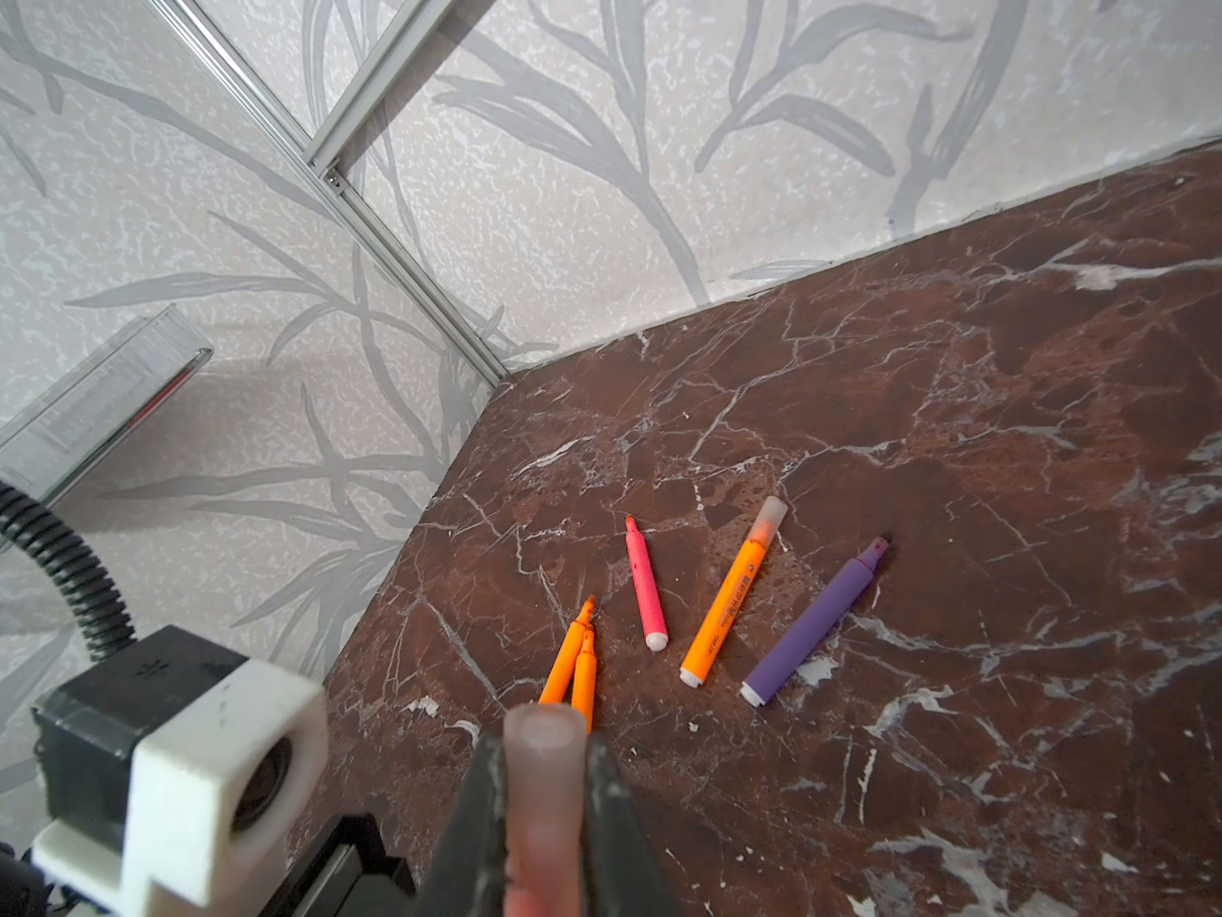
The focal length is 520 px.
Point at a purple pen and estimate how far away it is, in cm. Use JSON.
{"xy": [786, 657], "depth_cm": 29.3}
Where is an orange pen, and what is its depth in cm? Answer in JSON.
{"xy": [761, 536], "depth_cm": 35.1}
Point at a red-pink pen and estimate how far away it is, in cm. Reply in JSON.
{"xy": [648, 600], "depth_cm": 37.8}
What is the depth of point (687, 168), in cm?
52.6
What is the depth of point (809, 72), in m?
0.427
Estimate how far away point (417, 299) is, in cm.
82.1
